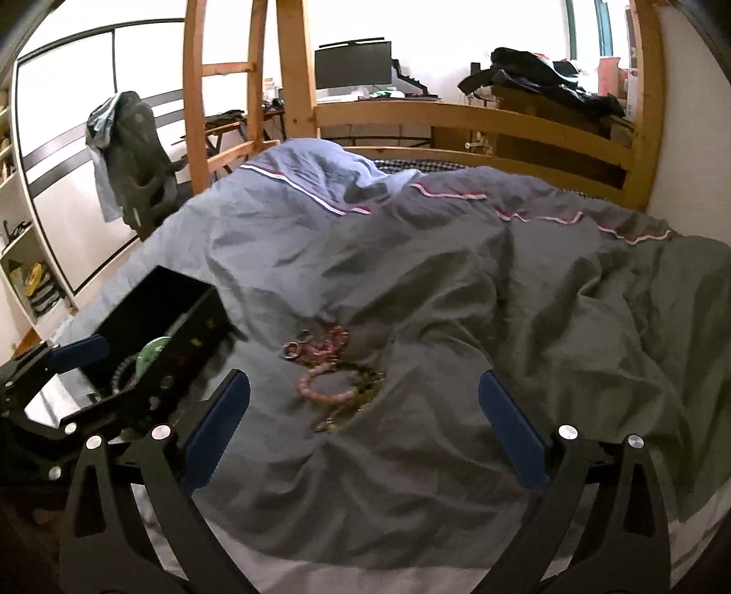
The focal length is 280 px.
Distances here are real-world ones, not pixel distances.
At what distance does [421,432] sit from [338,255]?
23.5cm

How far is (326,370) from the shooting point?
27.1 cm

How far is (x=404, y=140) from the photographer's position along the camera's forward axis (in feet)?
5.751

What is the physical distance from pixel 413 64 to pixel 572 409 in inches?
80.42

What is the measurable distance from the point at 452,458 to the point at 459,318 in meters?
0.129

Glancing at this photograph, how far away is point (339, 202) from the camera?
50.6 cm

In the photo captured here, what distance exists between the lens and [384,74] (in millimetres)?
1362

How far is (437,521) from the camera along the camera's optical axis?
141mm

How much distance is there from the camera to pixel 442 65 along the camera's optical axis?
1333 mm

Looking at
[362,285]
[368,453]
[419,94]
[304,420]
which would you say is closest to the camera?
[368,453]

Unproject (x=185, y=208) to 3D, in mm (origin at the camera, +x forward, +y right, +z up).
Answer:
(409, -317, 154)

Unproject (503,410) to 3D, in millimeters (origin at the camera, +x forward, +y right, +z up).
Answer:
(83, 47, -39)

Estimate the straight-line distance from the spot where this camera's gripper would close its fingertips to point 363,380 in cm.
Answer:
13.2

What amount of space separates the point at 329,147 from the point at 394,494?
609mm

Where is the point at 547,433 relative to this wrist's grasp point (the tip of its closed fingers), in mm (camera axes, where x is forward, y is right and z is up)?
(-68, 51, -3)

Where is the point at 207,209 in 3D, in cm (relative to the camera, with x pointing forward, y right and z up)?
(40.6, -26.6, 14.5)

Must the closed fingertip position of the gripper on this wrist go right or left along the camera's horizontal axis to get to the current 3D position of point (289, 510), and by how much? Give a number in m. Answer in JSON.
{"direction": "left", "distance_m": 0.057}

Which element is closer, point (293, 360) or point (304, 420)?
point (304, 420)

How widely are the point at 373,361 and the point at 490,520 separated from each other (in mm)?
184

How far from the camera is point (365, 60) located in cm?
133.6

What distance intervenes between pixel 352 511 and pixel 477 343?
0.181m

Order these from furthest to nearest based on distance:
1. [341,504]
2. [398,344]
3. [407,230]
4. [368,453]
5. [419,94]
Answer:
1. [419,94]
2. [407,230]
3. [398,344]
4. [368,453]
5. [341,504]

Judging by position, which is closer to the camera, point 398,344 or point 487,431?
point 487,431

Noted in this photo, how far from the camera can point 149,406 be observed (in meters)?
0.193

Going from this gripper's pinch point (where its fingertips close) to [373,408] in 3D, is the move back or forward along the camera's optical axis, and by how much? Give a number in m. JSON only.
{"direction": "forward", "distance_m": 0.080}

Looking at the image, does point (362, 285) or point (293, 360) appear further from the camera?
point (362, 285)

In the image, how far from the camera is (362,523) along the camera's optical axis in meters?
0.149
